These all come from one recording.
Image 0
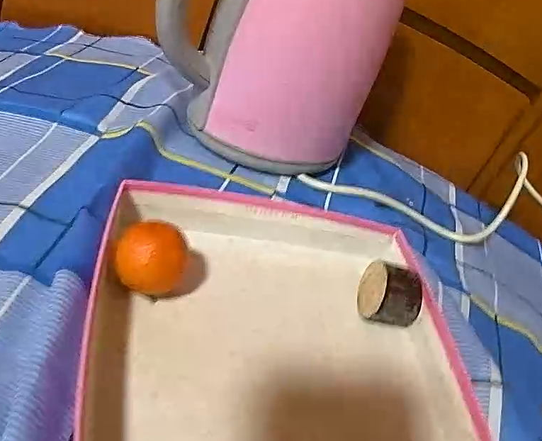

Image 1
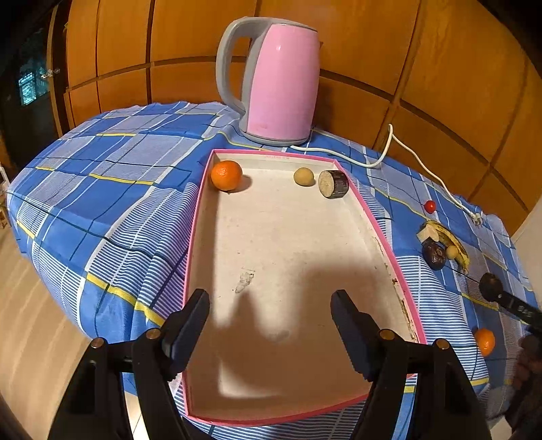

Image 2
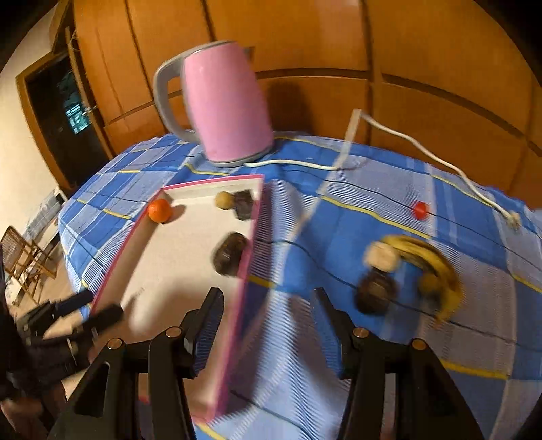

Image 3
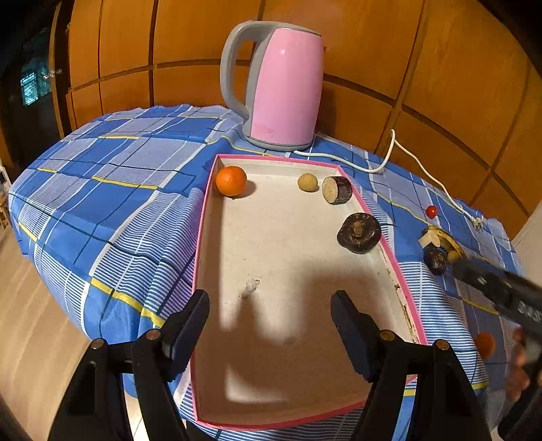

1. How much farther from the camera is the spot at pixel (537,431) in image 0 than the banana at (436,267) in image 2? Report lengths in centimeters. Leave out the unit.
7.4
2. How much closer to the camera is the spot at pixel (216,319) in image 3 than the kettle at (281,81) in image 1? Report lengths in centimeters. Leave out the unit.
11.6
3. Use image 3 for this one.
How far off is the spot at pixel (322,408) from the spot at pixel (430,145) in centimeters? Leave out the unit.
61.4
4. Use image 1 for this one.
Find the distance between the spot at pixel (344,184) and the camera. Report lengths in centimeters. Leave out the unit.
25.6
